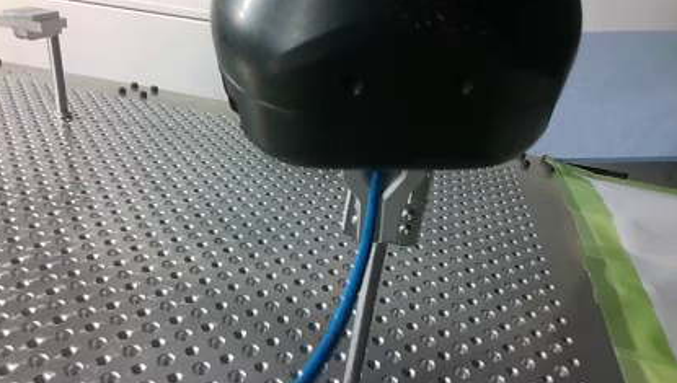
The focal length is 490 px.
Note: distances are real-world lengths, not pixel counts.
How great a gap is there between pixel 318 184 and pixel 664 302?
0.306m

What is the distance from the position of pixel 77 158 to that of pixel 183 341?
10.68 inches

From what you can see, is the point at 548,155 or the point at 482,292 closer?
the point at 482,292

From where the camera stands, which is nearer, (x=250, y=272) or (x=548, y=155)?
(x=250, y=272)

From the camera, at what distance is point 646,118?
69.7 cm

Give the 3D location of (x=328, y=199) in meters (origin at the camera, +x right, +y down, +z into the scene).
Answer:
(-0.009, 0.008, 0.462)

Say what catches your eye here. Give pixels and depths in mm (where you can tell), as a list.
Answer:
- blue cable (349, 295)
- thin post (362, 320): 227 mm

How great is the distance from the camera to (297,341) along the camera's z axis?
289 millimetres

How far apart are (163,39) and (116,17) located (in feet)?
0.384

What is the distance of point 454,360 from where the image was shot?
0.291m

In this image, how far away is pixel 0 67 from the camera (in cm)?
70.4

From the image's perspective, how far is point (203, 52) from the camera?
3.769 ft

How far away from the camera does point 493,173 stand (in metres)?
0.573

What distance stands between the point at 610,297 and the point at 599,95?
49.9 centimetres

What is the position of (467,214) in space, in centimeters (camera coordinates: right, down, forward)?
(12.2, 2.2, 46.8)

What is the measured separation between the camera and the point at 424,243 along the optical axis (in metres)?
0.408

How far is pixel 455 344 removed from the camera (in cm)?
30.6
